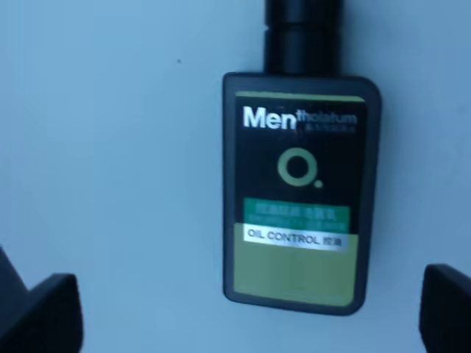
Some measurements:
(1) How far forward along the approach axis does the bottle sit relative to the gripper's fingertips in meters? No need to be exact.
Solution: 0.06 metres more.
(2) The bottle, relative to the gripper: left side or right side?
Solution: Going by the photo, right.
